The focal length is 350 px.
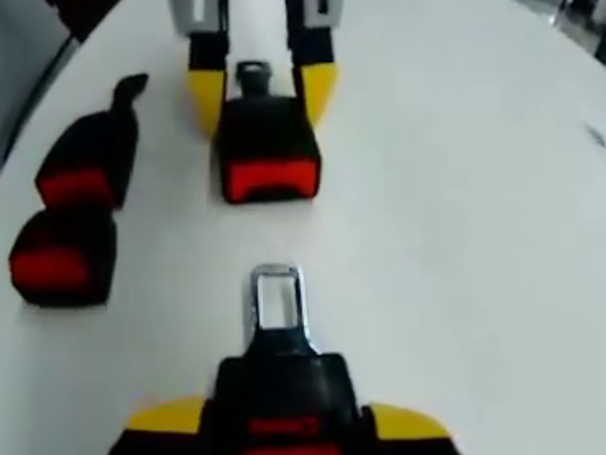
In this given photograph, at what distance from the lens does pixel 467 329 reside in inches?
6.01

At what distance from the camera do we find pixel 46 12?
26.2 cm

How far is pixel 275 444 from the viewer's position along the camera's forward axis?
9.5 cm

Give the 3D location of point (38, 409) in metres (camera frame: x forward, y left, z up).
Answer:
(0.104, 0.116, -0.079)

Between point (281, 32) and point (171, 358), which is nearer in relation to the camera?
point (171, 358)

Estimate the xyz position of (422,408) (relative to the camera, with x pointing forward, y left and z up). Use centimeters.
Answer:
(12.8, -5.3, -7.6)

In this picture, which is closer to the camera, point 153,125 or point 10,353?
point 10,353

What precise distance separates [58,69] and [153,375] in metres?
0.35

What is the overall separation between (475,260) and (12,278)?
238mm

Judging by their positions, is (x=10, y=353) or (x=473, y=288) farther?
(x=473, y=288)

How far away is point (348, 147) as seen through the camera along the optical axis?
0.723 ft

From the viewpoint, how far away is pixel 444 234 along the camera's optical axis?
0.19 m

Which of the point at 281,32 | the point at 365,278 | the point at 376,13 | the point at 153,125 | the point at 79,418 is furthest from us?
the point at 376,13

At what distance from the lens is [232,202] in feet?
0.58

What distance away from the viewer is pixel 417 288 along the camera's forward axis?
0.16 meters

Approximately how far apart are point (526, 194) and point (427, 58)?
0.659 feet

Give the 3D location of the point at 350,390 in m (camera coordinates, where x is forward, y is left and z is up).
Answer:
(0.113, -0.018, -0.057)

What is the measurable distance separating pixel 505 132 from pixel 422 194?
0.14 meters

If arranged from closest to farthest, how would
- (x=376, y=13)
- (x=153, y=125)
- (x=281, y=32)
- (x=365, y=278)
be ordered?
1. (x=365, y=278)
2. (x=153, y=125)
3. (x=281, y=32)
4. (x=376, y=13)

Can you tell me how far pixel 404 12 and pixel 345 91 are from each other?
1.028 ft

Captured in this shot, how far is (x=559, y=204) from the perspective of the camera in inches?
8.70

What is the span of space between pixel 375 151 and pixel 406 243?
7.2cm

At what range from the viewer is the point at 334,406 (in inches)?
4.11
